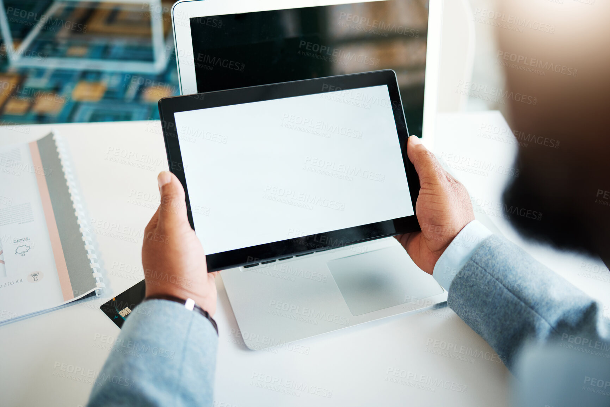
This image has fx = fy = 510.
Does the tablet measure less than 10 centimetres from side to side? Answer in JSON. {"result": false}
